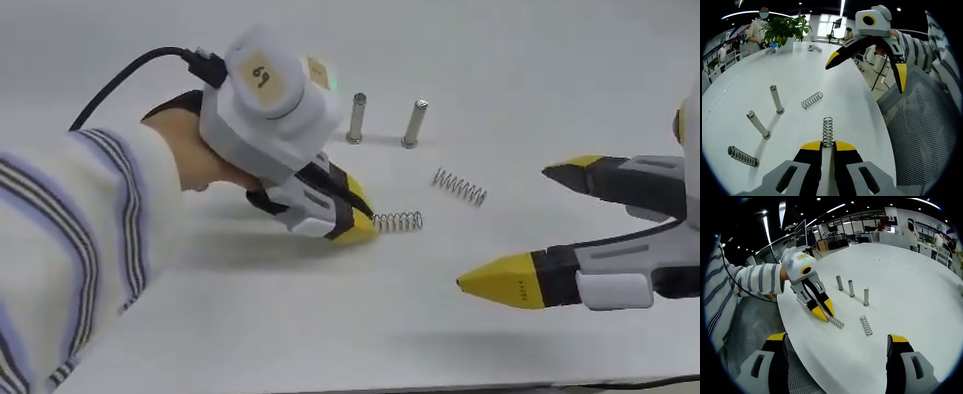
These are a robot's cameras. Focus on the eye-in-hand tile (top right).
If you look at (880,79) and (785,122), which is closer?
(785,122)

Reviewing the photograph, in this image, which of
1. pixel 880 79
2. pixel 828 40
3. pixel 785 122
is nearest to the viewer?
pixel 785 122

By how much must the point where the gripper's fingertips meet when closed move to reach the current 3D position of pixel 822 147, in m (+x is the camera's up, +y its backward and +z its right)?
(-0.011, -0.002, -0.015)

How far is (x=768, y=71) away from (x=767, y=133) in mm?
287

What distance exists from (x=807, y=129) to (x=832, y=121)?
1.90 inches

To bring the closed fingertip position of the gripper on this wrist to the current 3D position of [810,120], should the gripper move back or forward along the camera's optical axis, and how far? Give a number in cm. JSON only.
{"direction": "forward", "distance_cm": 3.4}

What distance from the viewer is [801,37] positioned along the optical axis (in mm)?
586

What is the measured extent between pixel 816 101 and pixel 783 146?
11.4cm

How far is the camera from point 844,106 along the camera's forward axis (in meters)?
0.191

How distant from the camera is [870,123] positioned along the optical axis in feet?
0.543

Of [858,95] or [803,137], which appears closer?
[803,137]

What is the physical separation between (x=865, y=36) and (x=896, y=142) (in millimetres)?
265

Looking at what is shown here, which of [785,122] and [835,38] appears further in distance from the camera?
[835,38]

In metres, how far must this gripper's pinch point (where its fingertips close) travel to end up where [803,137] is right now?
0.047

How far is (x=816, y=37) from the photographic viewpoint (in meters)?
4.019

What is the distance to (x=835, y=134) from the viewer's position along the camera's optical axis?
0.450 ft

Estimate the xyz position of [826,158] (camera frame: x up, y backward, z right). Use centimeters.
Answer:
(-8.2, -10.6, -0.5)

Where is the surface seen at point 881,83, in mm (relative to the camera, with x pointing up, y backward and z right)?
(603, -2412, 1656)

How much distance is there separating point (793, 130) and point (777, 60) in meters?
0.440

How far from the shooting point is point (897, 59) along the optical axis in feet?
0.326

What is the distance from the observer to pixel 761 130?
9.1cm

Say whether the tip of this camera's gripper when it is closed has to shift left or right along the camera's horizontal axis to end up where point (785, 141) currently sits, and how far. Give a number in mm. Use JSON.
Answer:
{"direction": "left", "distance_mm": 73}

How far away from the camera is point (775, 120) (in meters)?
0.134

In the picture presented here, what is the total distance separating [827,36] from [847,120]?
4.250m

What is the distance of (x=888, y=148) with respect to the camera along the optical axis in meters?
0.123

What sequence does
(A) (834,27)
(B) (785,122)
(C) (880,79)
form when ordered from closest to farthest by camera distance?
1. (B) (785,122)
2. (A) (834,27)
3. (C) (880,79)

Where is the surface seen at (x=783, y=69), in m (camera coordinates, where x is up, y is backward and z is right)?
(0.129, -0.292, -0.191)
